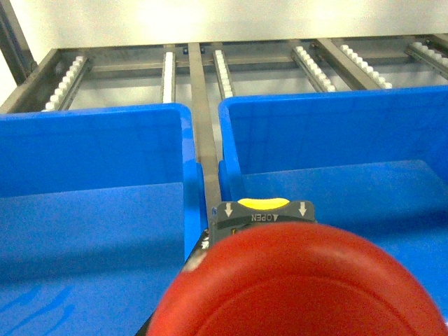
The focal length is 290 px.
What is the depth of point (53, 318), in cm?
35.2
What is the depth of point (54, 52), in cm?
87.1
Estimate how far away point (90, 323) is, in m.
0.349
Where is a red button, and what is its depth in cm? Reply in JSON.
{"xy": [294, 281], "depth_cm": 6.7}
